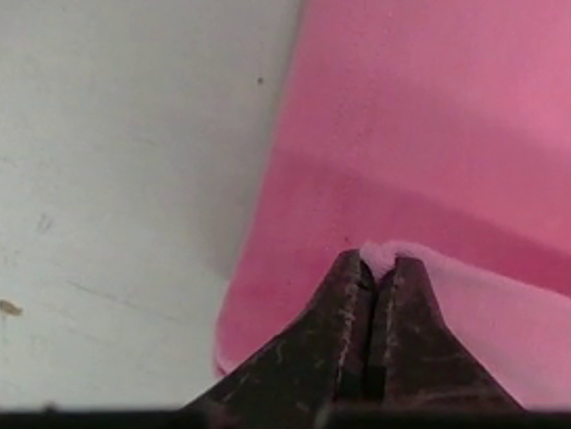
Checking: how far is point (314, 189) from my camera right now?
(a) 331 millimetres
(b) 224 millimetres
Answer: b
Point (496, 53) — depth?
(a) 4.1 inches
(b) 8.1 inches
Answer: b
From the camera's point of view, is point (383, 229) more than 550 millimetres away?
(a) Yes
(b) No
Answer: b
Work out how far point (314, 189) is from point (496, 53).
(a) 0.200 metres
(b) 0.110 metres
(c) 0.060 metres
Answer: c
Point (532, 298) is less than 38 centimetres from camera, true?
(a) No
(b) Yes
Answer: b
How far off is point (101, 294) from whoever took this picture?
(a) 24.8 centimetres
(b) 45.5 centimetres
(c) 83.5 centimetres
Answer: a
